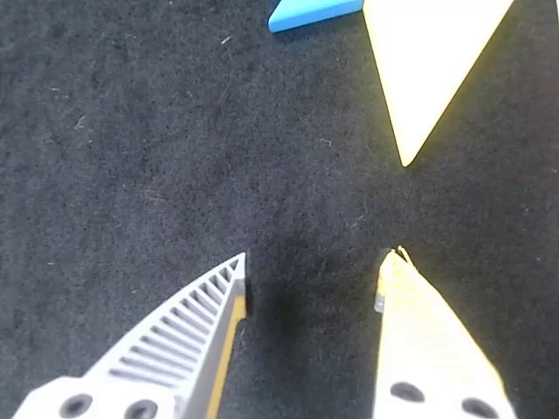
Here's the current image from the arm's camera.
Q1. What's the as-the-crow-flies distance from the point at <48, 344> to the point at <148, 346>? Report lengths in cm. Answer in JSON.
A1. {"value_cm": 7.6}

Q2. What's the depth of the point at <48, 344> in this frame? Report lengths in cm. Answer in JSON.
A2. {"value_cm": 14.0}

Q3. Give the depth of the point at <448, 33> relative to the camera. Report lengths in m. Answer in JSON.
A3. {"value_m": 0.134}

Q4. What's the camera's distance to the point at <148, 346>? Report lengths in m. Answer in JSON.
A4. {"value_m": 0.087}

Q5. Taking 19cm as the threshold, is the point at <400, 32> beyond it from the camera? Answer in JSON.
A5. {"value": false}

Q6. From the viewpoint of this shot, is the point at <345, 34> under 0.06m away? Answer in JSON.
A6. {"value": false}

